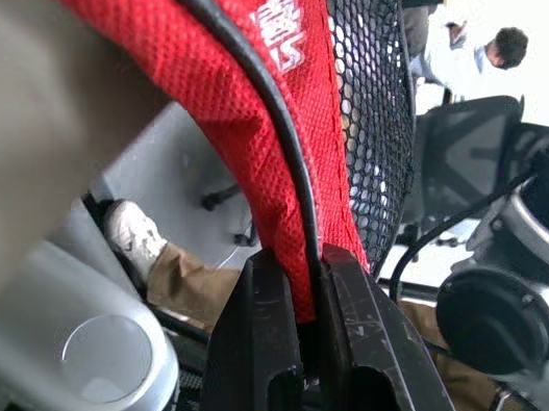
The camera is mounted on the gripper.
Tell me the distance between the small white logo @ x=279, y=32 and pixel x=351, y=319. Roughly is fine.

83 mm

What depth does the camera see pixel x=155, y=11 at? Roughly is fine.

About 59 mm from the camera.

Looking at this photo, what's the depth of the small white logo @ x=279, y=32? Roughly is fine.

Somewhere near 116 mm.

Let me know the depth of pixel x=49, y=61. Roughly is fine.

80 mm, roughly.

